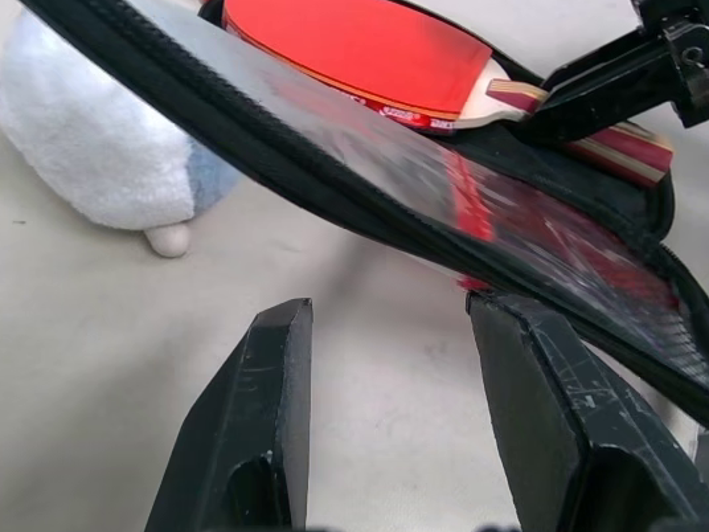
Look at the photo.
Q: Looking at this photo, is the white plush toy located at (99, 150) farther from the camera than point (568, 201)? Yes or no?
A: No
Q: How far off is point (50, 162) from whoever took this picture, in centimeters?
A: It's 15 cm away.
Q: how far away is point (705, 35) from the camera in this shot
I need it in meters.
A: 0.20 m.
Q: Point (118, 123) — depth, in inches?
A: The camera is 6 in from point (118, 123).
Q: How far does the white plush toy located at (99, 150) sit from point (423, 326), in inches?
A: Approximately 5 in.
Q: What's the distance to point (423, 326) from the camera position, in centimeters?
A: The depth is 19 cm.
